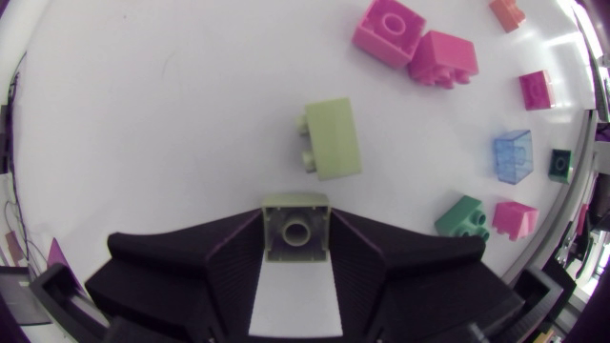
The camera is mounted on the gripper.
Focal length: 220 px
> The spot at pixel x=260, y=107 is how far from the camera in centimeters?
The distance from the camera to the spot at pixel x=260, y=107 comes out to 11.6 cm.
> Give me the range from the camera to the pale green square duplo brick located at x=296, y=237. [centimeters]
Looking through the camera, the pale green square duplo brick located at x=296, y=237 is about 9.3 cm away.
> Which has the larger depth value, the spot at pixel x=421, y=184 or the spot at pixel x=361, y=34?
Comparing how far the spot at pixel x=421, y=184 and the spot at pixel x=361, y=34 are from the camera, the farther is the spot at pixel x=421, y=184.
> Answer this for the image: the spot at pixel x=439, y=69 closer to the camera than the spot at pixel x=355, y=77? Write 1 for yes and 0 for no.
1
